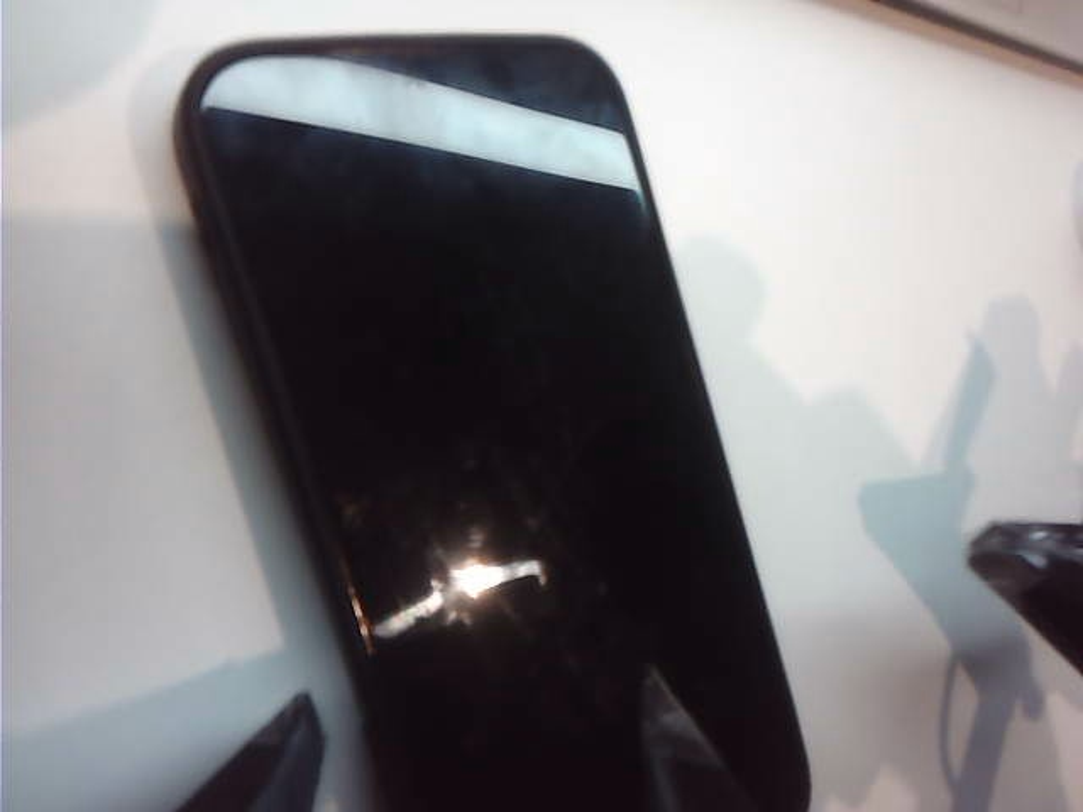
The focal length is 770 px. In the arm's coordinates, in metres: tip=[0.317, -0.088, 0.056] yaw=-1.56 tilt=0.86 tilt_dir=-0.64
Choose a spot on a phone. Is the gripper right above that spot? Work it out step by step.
Phone: at (472, 442)
Spot straight below the gripper: (416, 687)
Gap right in the picture ≈ 0.007 m
Gap up in the picture ≈ 0.036 m
Picture right, in the arm's axes = (cos(yaw), sin(yaw)) = (cos(-1.56), sin(-1.56)) = (0.011, -1.000)
Picture up, in the arm's axes = (-sin(yaw), cos(yaw)) = (1.000, 0.011)
Move = gap right · picture right + gap up · picture up = 0.007 · (0.011, -1.000) + 0.036 · (1.000, 0.011) = (0.036, -0.007) m
New position = tip + move = (0.317, -0.088) + (0.036, -0.007) = (0.353, -0.095) m
Length of the move = √(0.036² + (-0.007)²) = 0.037 m
Lined up (within 0.02 m)? 0.037 ≥ 0.02, so no
